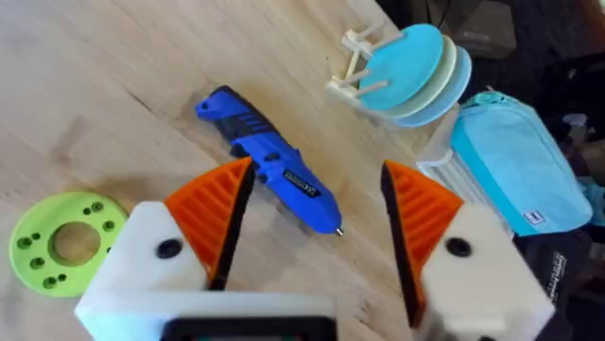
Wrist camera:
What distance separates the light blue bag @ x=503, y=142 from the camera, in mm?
Approximately 427 mm.
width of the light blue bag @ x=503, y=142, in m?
Approximately 0.105 m.
